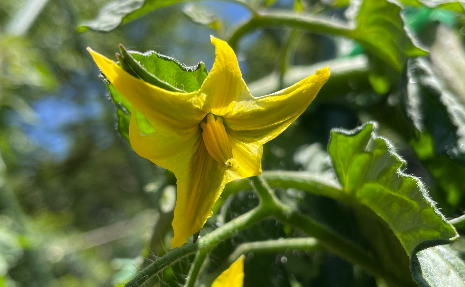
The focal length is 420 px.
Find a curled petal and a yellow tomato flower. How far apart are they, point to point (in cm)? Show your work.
Curled petal: at (196, 192), depth ≈ 6.1 cm
Yellow tomato flower: at (209, 129), depth ≈ 6.1 cm
Offset in the image plane ≈ 0.9 cm
Depth offset = 6.1 - 6.1 = 0.0 cm
Straight-line distance = √(offset in the image plane² + depth offset²) = √(0.9² + 0.0²) = 0.9 cm
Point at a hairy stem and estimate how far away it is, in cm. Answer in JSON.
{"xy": [201, 243], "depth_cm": 6.6}
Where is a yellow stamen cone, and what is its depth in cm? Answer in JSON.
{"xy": [218, 142], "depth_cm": 6.2}
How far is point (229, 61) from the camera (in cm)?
5.7
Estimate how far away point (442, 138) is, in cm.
8.9
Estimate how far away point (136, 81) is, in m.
0.05
